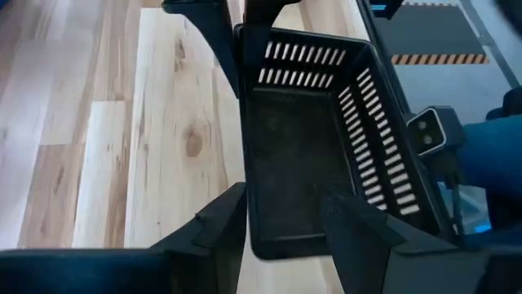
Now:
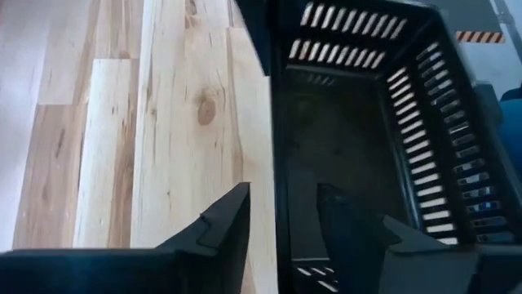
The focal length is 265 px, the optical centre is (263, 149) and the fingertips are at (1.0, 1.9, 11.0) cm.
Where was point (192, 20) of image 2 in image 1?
[181, 63]
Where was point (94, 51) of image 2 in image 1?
[92, 95]
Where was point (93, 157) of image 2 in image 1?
[89, 192]
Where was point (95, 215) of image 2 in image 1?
[89, 246]
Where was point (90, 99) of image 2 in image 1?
[87, 139]
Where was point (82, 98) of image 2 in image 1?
[81, 138]
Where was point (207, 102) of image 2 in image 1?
[195, 136]
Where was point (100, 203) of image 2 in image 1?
[94, 235]
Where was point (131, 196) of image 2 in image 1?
[124, 227]
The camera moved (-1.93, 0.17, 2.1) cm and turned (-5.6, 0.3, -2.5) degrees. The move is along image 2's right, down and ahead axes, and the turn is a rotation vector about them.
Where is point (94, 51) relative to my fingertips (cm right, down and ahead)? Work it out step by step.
Same point in image 1: (92, 95)
Lens distortion: small
Without the rotation = (92, 95) rotated by (5.6, -0.3, 2.5) degrees = (89, 59)
Parallax in y = 59 − 51 = 8 px, too small to triangulate
Depth by eye ≈ 26.7 cm
Right of the camera ≈ -17.3 cm
Down from the camera ≈ -10.0 cm
From the fingertips = (right, down, depth) − fingertips = (-17.3, -10.0, 26.7) − (1.0, 1.9, 11.0) = (-18.3, -11.9, 15.7) cm
Would the fingertips close on that exact spot? no
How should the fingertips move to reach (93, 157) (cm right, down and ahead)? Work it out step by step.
Same point in image 1: (89, 192)
Lens distortion: small
Without the rotation = (89, 192) rotated by (5.6, -0.3, 2.5) degrees = (88, 158)
Parallax in x = 88 − 93 = -5 px, too small to triangulate
Depth by eye ≈ 23.8 cm
Right of the camera = (x − centre x) × depth ÷ focal length = (93 − 263) × 23.8 ÷ 265 = -15.3 cm
Down from the camera = (y − centre y) × depth ÷ focal length = (157 − 149) × 23.8 ÷ 265 = 0.7 cm
From the fingertips = (right, down, depth) − fingertips = (-15.3, 0.7, 23.8) − (1.0, 1.9, 11.0) = (-16.3, -1.2, 12.8) cm
Would the fingertips close on that exact spot? no
